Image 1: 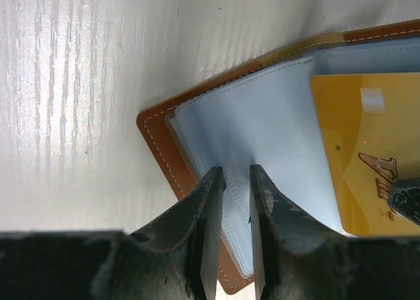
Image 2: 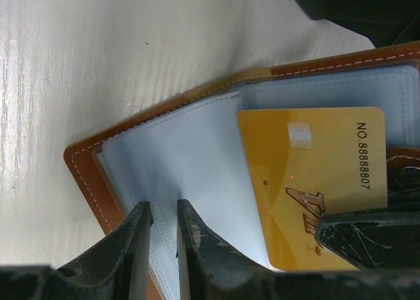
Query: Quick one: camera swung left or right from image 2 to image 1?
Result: left
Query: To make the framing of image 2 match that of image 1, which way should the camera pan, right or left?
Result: left
